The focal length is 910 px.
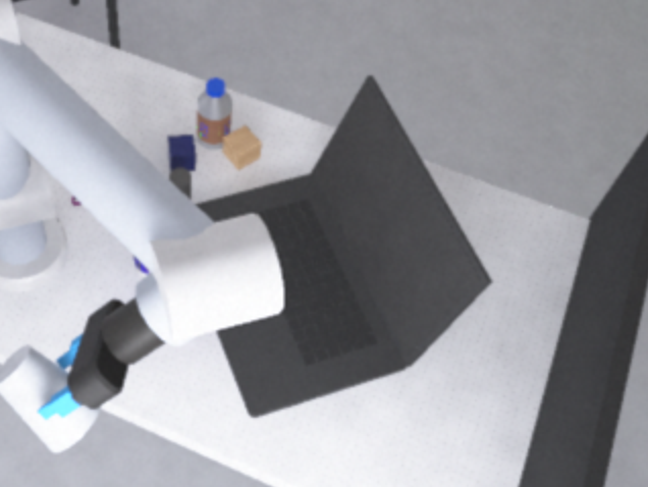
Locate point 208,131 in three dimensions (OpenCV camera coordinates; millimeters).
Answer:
(-183, -179, 1446)

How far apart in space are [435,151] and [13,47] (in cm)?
178.3

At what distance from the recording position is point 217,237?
87.9 cm

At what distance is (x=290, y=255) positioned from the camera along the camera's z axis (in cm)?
138.3

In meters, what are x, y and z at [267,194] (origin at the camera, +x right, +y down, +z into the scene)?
(-0.088, -0.077, 1.438)

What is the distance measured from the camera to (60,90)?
91.5 centimetres

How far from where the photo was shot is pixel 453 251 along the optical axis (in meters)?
1.204

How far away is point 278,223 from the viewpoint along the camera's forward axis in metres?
1.411

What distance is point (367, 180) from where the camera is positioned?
52.89 inches

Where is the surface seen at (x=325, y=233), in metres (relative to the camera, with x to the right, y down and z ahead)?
(0.001, -0.016, 1.414)

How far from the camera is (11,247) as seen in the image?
4.087 feet

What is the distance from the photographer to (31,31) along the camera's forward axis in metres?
1.572

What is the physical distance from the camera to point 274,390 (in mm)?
1265
